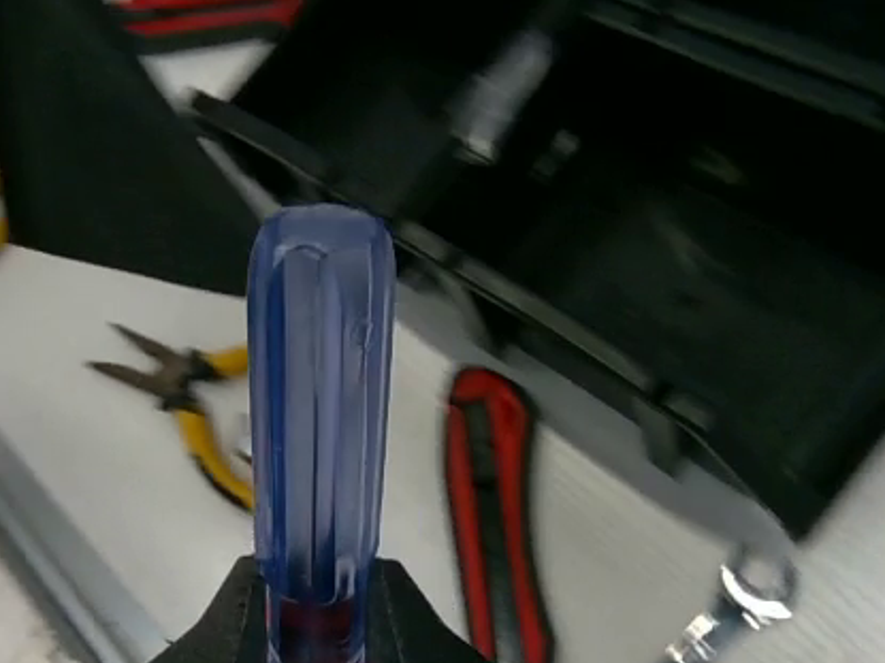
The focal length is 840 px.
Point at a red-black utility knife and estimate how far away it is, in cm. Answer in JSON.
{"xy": [493, 416], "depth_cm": 33.9}
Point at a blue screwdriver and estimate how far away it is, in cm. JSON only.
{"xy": [323, 263], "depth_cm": 10.4}
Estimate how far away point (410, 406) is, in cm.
37.3
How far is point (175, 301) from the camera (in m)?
0.45
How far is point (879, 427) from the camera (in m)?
0.27
